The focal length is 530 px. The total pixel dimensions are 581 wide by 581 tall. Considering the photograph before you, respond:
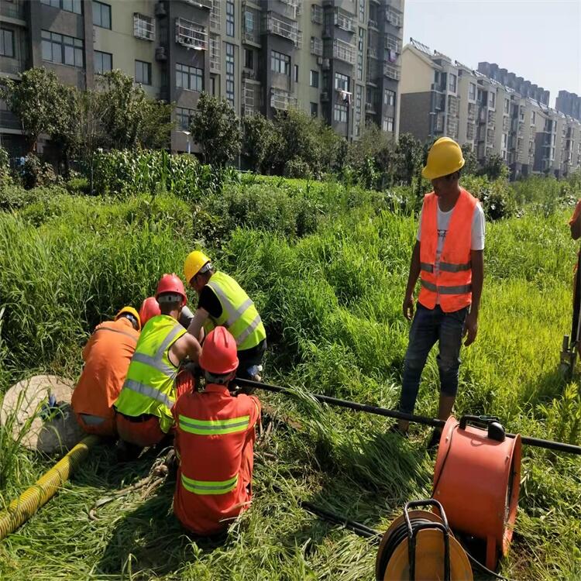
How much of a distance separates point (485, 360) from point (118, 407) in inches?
119

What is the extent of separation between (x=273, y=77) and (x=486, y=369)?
38.2 m

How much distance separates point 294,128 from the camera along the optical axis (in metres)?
31.6

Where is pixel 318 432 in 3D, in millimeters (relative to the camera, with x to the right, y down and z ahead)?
(194, 1002, 3705)

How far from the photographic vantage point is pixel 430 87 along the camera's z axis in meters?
62.2

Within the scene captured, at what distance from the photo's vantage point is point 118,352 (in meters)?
3.87

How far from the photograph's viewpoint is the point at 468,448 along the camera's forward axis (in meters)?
2.61

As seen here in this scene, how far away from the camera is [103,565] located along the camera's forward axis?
2.72 meters

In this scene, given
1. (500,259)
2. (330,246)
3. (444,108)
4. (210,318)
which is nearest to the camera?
(210,318)

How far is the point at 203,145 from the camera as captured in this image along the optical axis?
80.7 feet

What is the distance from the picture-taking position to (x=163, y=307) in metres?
4.04

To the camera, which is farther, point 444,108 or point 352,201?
point 444,108

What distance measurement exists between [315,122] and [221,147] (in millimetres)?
11691

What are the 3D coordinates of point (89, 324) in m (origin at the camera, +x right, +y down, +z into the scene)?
(-2.00, 0.34, 5.23)

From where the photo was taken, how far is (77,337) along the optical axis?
4961 millimetres

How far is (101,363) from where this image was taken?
12.5 ft

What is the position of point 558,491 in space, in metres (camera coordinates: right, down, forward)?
(1.65, 1.23, 3.22)

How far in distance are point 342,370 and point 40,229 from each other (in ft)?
13.0

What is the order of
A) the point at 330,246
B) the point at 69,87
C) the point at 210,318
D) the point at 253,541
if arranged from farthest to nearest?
the point at 69,87
the point at 330,246
the point at 210,318
the point at 253,541

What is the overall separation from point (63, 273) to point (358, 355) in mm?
2941

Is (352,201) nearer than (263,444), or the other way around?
(263,444)

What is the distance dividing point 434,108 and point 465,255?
213ft
